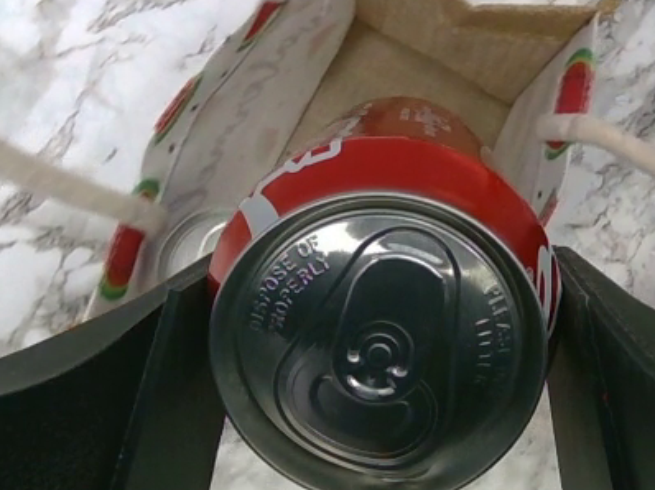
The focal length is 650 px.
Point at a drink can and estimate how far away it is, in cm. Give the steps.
Position in the image: (387, 278)
Edge pixels: (235, 427), (529, 207)
Apparent span = √((529 - 235)² + (427 - 207)²) = 367 px
Real span ≈ 6.4 cm
Depth = focal length · real span / apparent span = 650 · 6.4 / 367 = 11.3 cm
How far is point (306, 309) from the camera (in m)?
0.105
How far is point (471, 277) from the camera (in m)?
0.105
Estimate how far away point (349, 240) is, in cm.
10.4
